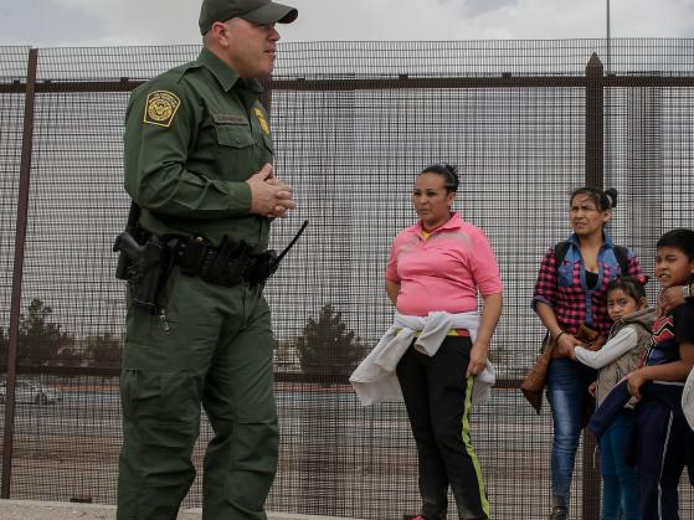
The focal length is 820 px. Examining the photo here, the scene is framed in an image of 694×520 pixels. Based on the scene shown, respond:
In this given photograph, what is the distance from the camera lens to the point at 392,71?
5169 millimetres

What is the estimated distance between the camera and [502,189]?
5.00 meters

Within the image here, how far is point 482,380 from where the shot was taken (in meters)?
4.44

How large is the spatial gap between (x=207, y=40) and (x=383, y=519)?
3.00m

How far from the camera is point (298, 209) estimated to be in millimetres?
5284

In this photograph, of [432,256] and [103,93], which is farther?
[103,93]

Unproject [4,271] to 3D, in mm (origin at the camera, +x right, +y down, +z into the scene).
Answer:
(-2231, 77, 5660)

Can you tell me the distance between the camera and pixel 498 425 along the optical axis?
503 cm

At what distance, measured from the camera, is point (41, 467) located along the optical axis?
5545 millimetres

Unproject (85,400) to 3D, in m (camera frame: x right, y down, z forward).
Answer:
(-1.68, 0.91, 5.49)

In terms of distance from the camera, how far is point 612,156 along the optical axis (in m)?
4.82

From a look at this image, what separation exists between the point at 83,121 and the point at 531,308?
3181 mm

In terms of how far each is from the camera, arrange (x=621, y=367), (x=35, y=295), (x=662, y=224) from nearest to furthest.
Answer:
(x=621, y=367), (x=662, y=224), (x=35, y=295)

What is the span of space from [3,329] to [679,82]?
457cm

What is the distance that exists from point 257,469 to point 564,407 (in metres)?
1.87

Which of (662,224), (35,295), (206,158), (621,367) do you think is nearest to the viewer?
(206,158)

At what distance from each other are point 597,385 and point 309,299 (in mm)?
1926

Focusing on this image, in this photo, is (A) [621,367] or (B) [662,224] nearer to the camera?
(A) [621,367]

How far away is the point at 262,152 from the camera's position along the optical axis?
3.42m

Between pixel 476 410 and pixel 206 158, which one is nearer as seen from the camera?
pixel 206 158

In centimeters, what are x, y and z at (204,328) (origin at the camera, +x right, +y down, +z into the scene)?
(-52, 25, 310)

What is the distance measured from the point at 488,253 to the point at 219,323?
72.7 inches

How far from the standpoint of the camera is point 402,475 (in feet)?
24.7
